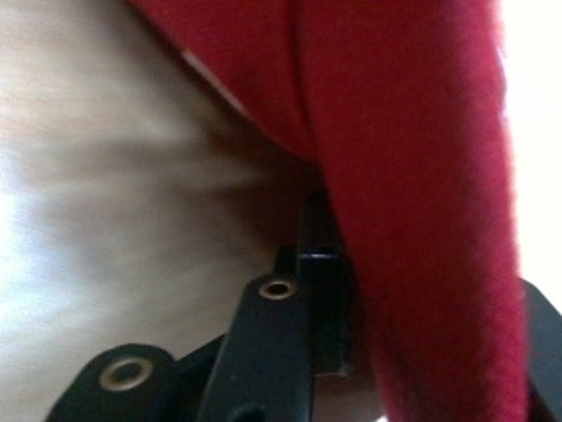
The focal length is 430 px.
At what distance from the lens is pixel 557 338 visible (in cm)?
6.2

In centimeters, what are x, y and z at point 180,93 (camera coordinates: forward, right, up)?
(14.6, -3.3, 3.9)

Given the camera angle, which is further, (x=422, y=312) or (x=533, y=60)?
(x=533, y=60)

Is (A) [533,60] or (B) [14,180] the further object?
(A) [533,60]

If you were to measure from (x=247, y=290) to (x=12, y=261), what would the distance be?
64 millimetres

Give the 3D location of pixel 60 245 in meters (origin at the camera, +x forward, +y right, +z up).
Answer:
(0.112, -0.054, -0.009)

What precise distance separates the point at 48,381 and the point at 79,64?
0.090 meters

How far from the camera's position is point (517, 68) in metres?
0.269

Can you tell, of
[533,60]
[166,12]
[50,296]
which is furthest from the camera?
[533,60]

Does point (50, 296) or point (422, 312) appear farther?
point (50, 296)

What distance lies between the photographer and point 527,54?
28.5cm

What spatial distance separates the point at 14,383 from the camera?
0.097m

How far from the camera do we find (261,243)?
0.135 m

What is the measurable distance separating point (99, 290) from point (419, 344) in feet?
0.263

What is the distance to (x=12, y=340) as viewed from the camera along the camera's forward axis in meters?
0.100

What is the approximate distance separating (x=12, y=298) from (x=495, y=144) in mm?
106

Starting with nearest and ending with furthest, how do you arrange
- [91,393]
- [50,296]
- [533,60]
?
[91,393] → [50,296] → [533,60]

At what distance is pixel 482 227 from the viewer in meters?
0.056

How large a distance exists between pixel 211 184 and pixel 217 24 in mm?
47

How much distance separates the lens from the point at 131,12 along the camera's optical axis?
15.2 centimetres

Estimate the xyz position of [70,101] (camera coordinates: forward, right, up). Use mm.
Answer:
(129, -60, 32)

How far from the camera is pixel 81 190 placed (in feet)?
0.393
